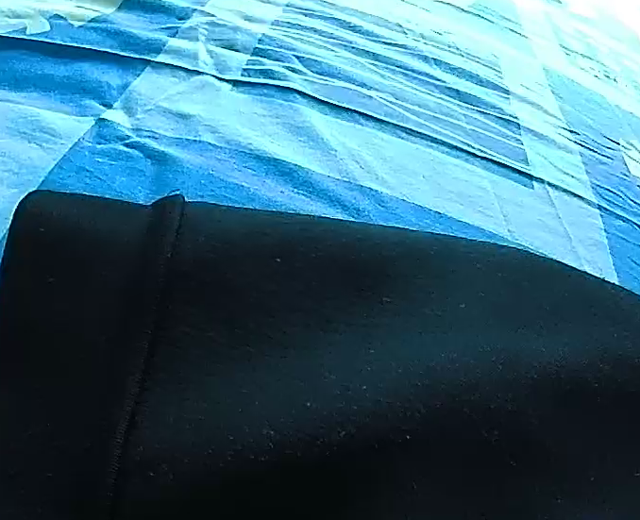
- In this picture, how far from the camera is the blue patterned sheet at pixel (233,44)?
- ~283 millimetres
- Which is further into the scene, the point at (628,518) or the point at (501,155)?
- The point at (501,155)
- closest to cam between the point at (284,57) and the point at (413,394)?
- The point at (413,394)
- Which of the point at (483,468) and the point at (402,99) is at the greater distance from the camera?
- The point at (402,99)
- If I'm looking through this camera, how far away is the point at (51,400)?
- ~114 millimetres
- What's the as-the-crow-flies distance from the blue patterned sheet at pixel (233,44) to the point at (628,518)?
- ~268 millimetres
